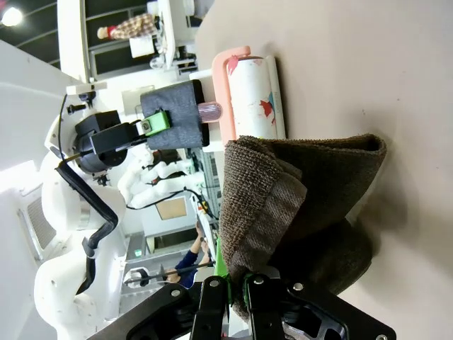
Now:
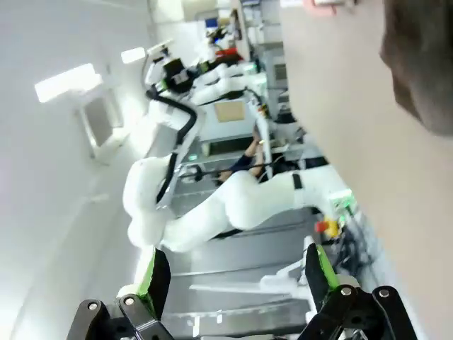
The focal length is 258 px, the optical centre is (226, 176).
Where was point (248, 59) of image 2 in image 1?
[185, 157]
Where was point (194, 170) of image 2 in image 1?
[138, 274]
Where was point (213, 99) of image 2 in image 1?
[153, 201]
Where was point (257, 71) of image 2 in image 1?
[195, 169]
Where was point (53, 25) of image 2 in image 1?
out of view
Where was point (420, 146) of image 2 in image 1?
hidden
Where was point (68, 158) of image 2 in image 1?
[12, 261]
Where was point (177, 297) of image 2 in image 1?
out of view
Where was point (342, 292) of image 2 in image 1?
on the gripper
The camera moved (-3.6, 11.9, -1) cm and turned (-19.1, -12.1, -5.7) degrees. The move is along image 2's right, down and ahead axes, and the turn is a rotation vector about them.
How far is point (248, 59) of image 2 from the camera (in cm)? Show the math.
Match in image 1: (185, 157)
Lens distortion: too large to triangulate
Estimated depth ≈ 195.7 cm
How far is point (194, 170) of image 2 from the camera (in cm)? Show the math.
Match in image 1: (138, 274)
Lens distortion: too large to triangulate
Estimated depth ≈ 236.9 cm
